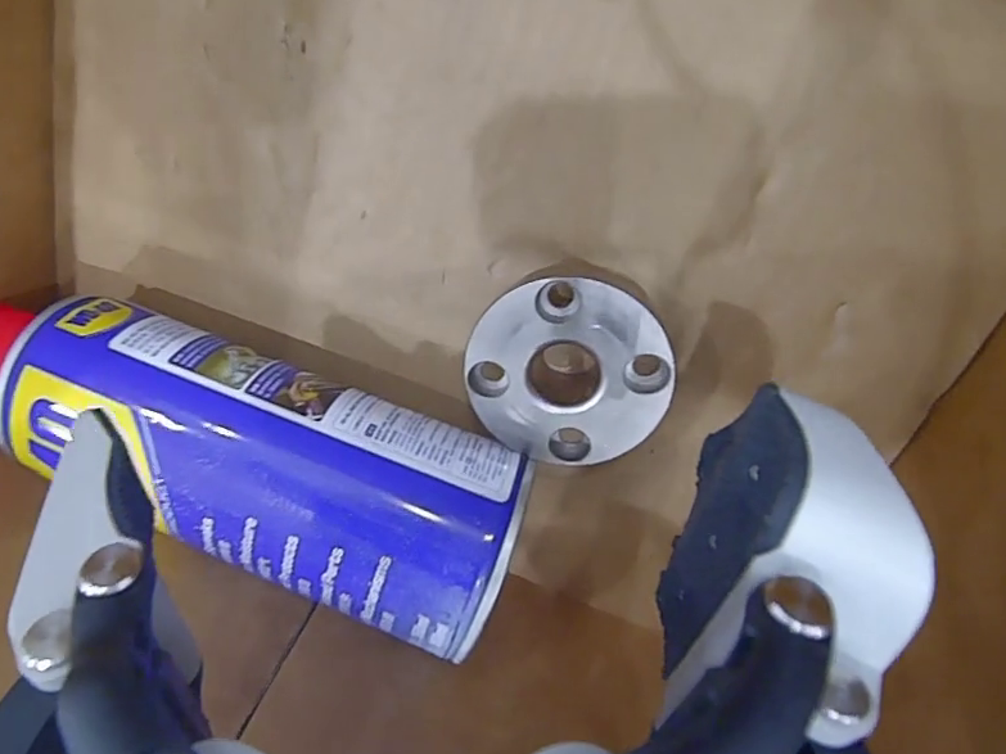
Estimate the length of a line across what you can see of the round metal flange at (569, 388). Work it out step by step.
Actual size ≈ 5.4 cm
Opposite edges: (569, 278), (569, 464)
Size in the image = 464 - 278 = 186 px
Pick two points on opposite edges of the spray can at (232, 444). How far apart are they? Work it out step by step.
Actual size ≈ 5.9 cm
Opposite edges: (189, 544), (271, 358)
Size in the image = √((271 - 189)² + (544 - 358)²) = 203 px
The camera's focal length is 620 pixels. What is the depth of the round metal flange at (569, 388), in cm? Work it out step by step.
Depth = focal length · actual size / size in the image = 620 · 5.4 / 186 = 18.0 cm
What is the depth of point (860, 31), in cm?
13.3
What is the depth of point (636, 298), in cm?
15.7
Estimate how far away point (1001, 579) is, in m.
0.12
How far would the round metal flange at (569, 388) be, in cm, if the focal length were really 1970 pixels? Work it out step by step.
Depth = focal length · actual size / size in the image = 1970 · 5.4 / 186 = 57.2 cm
